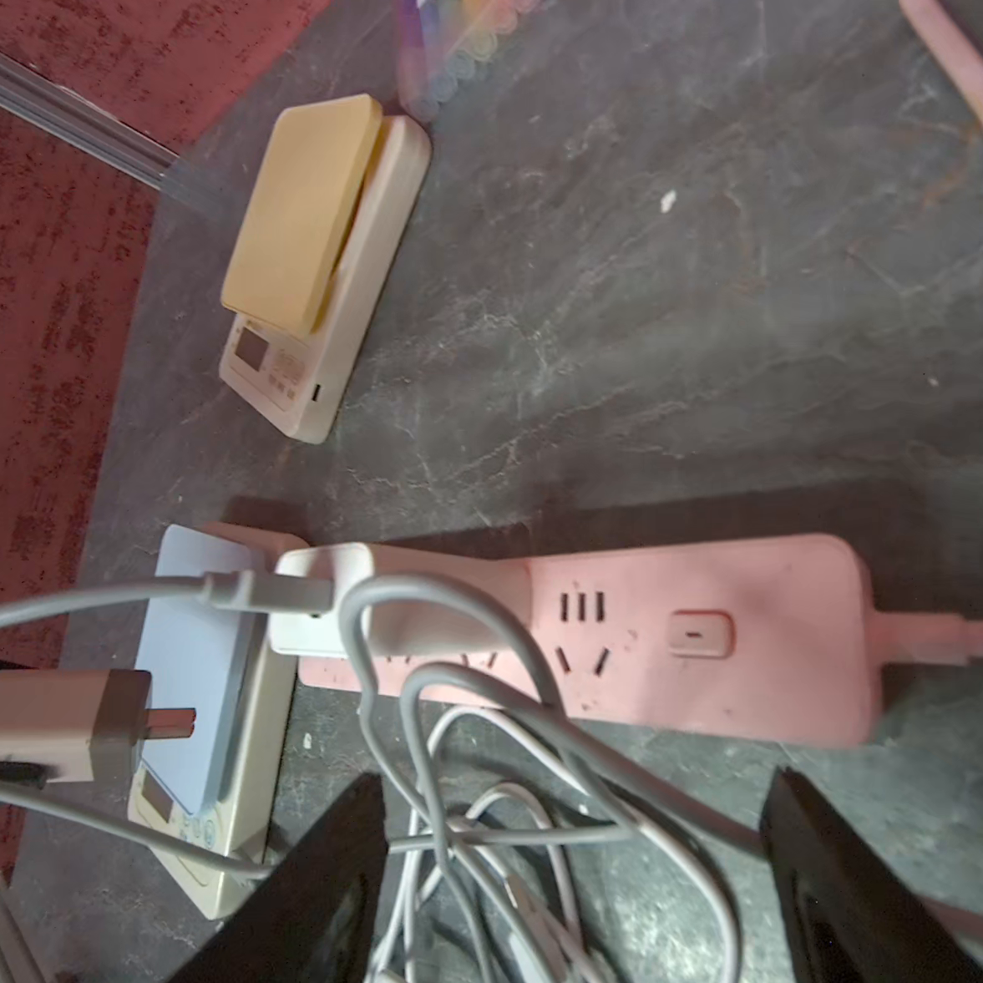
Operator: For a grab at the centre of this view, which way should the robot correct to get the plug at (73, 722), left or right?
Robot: left
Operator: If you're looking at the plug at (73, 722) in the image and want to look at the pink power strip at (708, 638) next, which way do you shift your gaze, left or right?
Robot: right
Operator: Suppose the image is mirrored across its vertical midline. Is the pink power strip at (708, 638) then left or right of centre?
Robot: left
